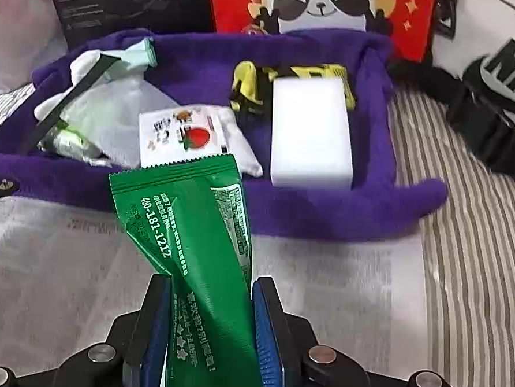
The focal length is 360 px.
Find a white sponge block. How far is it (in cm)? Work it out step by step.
Pixel: (312, 132)
Edge pixels: (272, 133), (349, 133)
Size in the image = 349 − 272 = 77 px
Physical size ≈ 4.9 cm
Distance = focal length × physical size / size in the image = 360 × 4.9 / 77 = 22.9 cm
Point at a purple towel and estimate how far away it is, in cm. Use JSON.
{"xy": [321, 207], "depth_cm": 18.8}
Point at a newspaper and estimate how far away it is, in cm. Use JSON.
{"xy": [44, 265], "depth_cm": 22.4}
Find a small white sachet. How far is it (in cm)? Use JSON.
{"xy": [182, 135], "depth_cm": 25.1}
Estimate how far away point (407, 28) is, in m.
0.281
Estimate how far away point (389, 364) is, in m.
0.150
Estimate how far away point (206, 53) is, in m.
0.352
